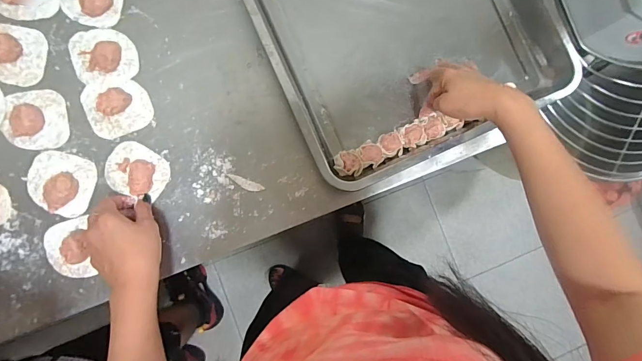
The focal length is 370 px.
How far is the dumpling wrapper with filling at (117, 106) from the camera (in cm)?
46.9
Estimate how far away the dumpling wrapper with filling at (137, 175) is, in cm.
46.8
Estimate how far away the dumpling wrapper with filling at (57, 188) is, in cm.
45.7
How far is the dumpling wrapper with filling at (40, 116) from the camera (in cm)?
45.8
